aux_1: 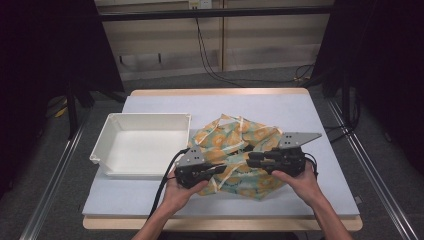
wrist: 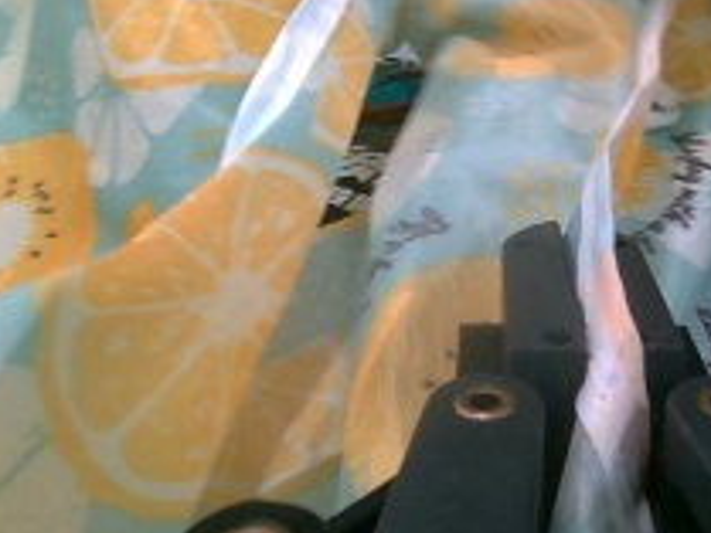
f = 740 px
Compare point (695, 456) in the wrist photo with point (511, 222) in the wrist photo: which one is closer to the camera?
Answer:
Point (695, 456) in the wrist photo.
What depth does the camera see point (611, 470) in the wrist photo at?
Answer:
7.3 cm.
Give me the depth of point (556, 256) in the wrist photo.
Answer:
9.7 cm.
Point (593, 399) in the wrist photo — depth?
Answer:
7.6 cm.
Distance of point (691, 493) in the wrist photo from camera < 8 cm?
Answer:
Yes.
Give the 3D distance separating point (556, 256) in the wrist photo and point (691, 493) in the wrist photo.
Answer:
4.1 cm.
